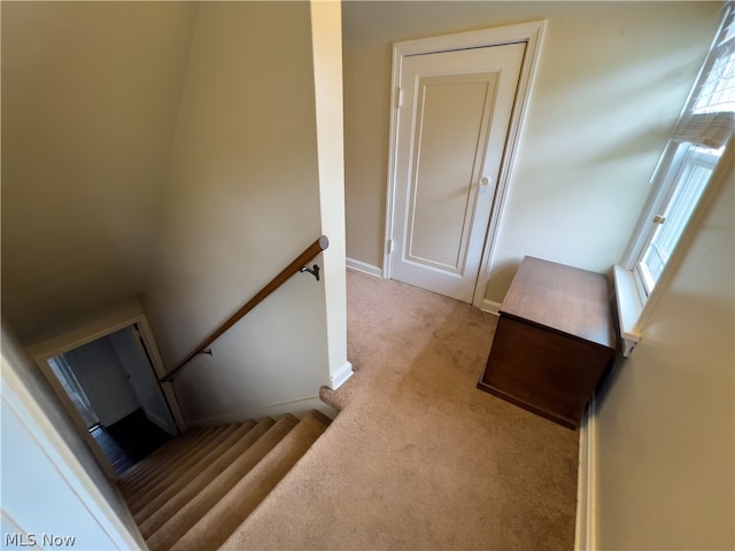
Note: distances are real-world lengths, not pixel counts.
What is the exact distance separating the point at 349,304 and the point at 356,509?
1.49m

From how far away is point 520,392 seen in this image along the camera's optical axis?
5.32ft

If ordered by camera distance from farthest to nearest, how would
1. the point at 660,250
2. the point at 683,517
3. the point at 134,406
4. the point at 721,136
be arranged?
the point at 134,406 → the point at 660,250 → the point at 721,136 → the point at 683,517

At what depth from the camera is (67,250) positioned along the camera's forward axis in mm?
1864

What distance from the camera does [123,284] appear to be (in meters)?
2.53

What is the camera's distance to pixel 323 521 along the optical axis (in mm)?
1151

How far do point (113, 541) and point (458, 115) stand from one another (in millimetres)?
2469

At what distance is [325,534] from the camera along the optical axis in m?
1.12

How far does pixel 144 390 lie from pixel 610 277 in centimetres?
511

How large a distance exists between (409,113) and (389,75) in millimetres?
305

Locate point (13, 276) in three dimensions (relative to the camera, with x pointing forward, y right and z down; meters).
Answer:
(1.77, -2.10, 0.00)

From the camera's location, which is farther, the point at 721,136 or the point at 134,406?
the point at 134,406

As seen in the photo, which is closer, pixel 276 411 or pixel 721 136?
pixel 721 136

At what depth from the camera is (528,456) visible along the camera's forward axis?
4.55 feet

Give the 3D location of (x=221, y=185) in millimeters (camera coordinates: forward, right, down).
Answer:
(1510, -741, -456)

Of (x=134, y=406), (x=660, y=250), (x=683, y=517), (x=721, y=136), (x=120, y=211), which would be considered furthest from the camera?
(x=134, y=406)

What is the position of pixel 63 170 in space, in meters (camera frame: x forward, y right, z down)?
(1.43, -1.46, -0.50)

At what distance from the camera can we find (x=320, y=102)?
3.52 feet

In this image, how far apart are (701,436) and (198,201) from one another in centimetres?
215

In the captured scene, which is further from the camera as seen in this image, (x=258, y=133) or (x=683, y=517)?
(x=258, y=133)

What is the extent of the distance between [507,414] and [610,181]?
1.44 meters

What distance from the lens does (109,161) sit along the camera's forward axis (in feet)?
5.04

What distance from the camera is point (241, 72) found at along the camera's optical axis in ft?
3.93
